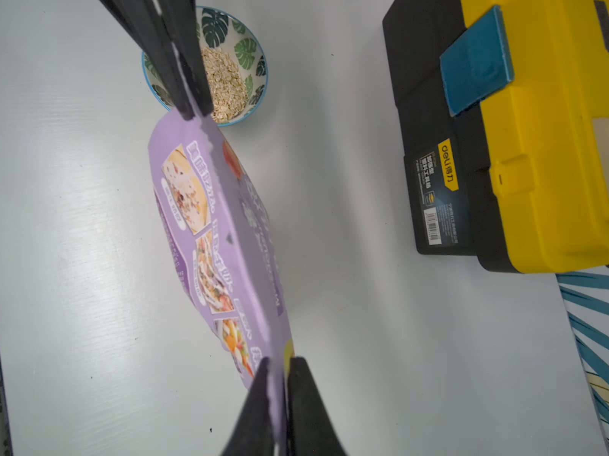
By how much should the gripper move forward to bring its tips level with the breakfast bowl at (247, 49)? 26.6 cm
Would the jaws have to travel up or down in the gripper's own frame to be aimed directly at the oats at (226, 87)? up
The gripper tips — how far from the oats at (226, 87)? 27.3 cm
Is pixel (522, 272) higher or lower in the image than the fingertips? higher
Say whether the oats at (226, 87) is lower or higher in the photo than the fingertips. higher
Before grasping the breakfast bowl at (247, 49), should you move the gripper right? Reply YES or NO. NO
